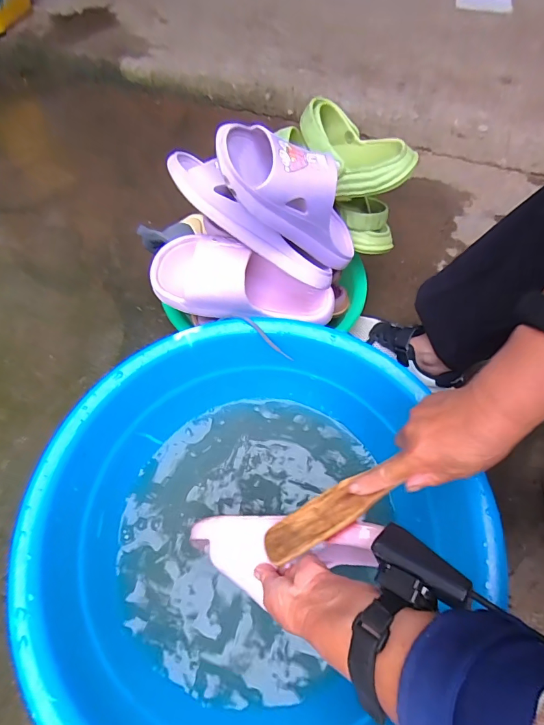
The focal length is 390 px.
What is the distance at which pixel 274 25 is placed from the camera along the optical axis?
1.073 meters

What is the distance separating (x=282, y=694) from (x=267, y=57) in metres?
1.276

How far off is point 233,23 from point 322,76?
0.367 meters

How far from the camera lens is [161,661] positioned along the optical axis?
425mm

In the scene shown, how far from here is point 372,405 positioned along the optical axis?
508 mm

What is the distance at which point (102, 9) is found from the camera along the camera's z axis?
1.154 metres

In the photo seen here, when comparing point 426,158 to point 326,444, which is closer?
point 326,444

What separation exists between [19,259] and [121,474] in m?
0.543

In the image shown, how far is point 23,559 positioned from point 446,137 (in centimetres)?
111.3

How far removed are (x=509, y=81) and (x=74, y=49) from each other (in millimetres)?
1121

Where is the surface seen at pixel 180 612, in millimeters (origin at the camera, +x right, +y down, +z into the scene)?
(-105, 288, 452)

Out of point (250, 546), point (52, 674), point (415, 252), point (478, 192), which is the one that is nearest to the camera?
point (52, 674)

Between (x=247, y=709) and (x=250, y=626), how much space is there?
7.2cm

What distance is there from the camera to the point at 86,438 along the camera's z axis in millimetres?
434

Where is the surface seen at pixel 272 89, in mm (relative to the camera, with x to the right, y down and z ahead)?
(1, -677, 974)

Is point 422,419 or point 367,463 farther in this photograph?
point 367,463

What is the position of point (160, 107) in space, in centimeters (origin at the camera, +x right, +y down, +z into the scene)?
(-28.1, -64.6, 99.2)

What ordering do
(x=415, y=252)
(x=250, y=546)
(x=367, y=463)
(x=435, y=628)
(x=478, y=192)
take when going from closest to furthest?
(x=435, y=628) → (x=250, y=546) → (x=367, y=463) → (x=415, y=252) → (x=478, y=192)

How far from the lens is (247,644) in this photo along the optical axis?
440mm

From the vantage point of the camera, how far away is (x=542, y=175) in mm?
908

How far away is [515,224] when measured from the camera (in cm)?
43.5

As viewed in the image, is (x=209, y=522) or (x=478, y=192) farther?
(x=478, y=192)

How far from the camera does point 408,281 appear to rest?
0.757 meters
